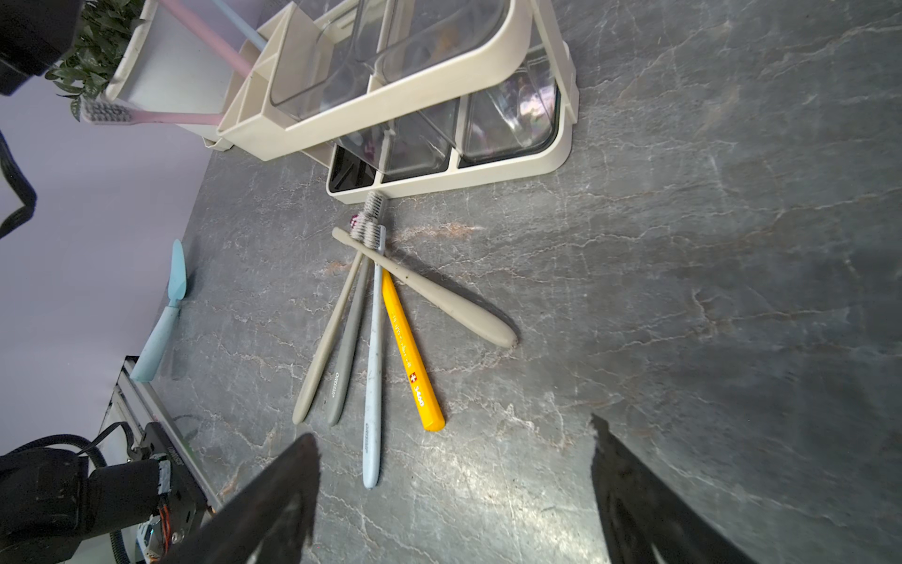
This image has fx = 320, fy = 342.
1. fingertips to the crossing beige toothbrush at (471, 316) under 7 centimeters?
No.
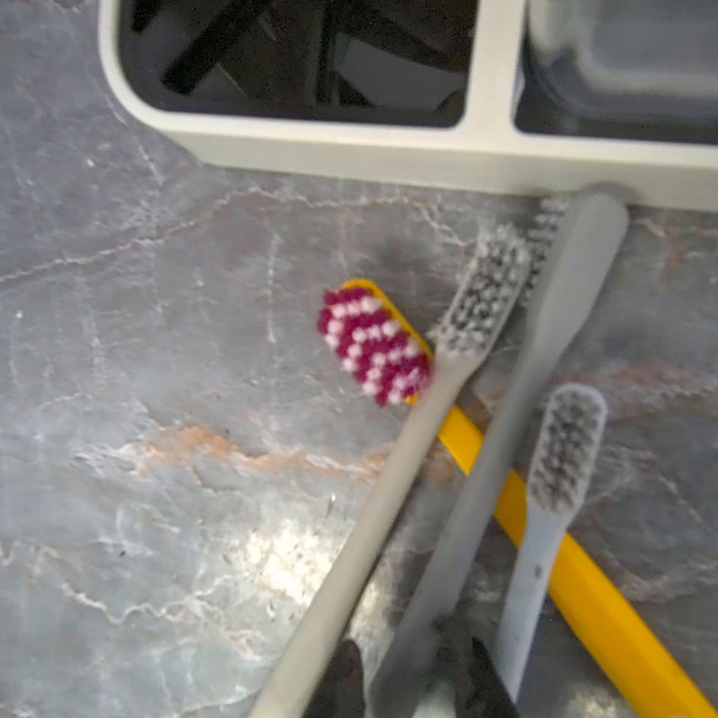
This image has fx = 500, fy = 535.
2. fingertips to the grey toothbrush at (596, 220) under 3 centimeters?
No.
